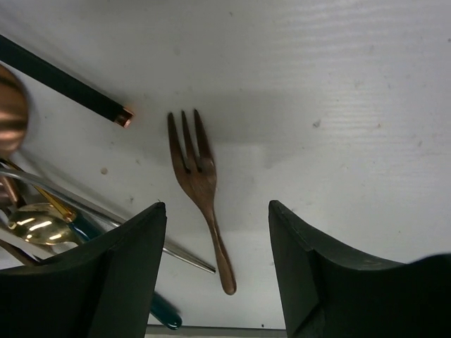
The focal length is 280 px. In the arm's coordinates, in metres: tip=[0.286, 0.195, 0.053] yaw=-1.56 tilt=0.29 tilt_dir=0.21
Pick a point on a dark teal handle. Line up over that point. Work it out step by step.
Dark teal handle: pixel (163, 311)
Where the gripper would land: (220, 177)
Gap right in the picture ≈ -0.059 m
Gap up in the picture ≈ -0.156 m
Picture right, in the arm's axes = (cos(yaw), sin(yaw)) = (cos(-1.56), sin(-1.56)) = (0.011, -1.000)
Picture up, in the arm's axes = (-sin(yaw), cos(yaw)) = (1.000, 0.011)
Move = gap right × picture right + gap up × picture up = -0.059 × (0.011, -1.000) + (-0.156) × (1.000, 0.011) = (-0.157, 0.057) m
Target = tip + move = (0.286, 0.195) + (-0.157, 0.057) = (0.129, 0.252) m
Distance to move = √((-0.157)² + 0.057²) = 0.167 m
Already lined up (within 0.02 m)? 0.167 ≥ 0.02, so no
